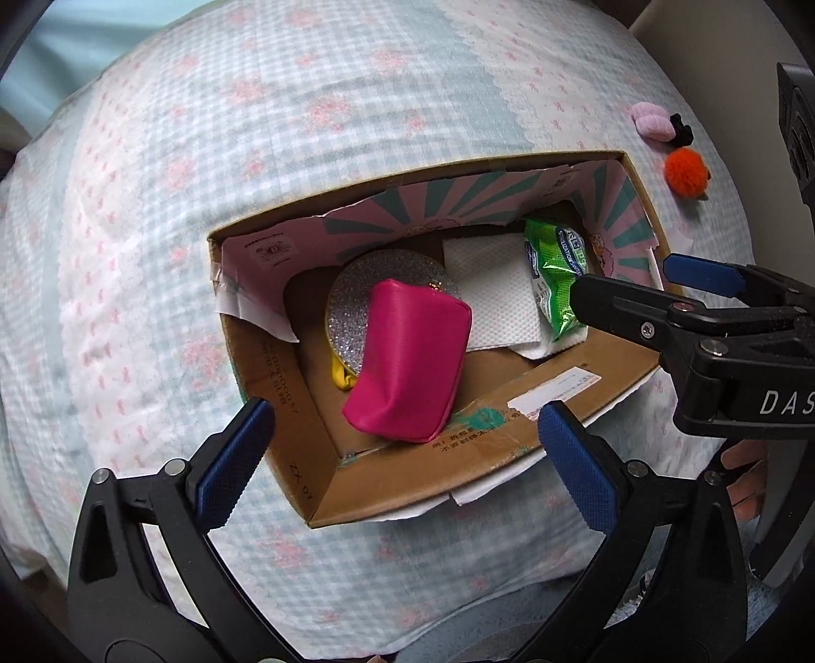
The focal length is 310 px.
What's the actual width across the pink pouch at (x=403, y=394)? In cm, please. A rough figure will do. 6 centimetres
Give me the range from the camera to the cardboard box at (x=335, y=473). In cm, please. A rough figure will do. 20 centimetres
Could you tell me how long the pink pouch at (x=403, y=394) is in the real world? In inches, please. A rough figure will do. 4 inches
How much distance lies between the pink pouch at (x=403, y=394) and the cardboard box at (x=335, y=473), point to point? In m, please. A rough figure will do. 0.08 metres
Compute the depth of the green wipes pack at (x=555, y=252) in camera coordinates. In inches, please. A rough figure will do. 9 inches
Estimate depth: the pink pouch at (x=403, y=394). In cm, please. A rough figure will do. 18 centimetres
